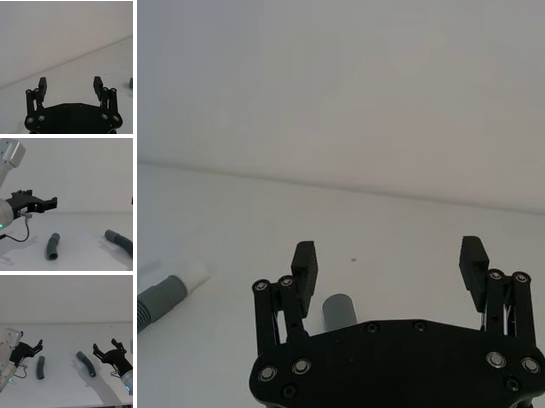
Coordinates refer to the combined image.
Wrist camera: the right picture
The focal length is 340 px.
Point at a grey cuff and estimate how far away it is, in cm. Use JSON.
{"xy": [163, 297], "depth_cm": 29.2}
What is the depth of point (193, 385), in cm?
23.3
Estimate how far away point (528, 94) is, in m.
0.369
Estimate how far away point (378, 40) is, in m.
0.383
